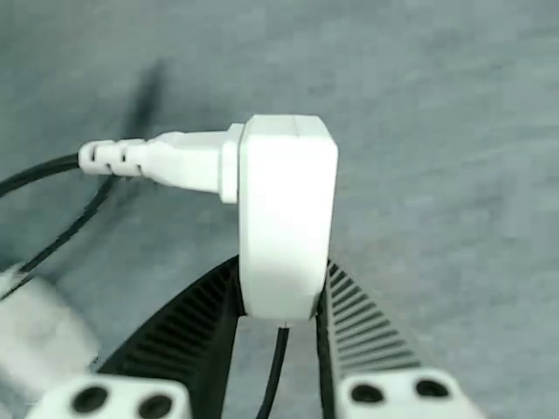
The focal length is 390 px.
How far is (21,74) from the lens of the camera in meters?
0.17

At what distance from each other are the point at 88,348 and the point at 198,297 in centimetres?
12.1

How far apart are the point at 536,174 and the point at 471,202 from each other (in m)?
0.02

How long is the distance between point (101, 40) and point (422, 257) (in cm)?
15.4

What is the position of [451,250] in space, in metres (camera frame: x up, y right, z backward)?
(-0.016, 0.066, -0.153)

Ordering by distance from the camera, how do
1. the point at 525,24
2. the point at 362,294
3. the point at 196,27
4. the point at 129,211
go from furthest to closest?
the point at 129,211 → the point at 196,27 → the point at 525,24 → the point at 362,294

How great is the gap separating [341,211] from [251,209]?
0.07 m

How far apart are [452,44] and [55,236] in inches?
7.35

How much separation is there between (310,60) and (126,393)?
122 millimetres

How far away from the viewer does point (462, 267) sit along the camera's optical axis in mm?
154

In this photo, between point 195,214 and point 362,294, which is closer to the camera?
point 362,294

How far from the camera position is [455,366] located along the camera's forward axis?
0.17 m

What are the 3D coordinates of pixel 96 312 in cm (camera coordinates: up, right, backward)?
(-5.1, -9.0, -19.4)

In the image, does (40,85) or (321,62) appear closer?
(321,62)

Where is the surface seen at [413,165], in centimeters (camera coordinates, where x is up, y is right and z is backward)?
(1.7, 5.0, -14.8)

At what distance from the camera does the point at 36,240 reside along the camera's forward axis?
190 mm

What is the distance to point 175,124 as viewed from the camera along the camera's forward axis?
0.16 metres

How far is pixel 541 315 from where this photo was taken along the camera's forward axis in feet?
0.50

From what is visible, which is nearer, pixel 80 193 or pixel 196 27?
pixel 196 27

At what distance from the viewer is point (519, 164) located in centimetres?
14.1

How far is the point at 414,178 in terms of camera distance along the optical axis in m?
0.15

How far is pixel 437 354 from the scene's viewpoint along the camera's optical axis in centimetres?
16.5

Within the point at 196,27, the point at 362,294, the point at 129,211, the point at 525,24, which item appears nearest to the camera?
the point at 362,294
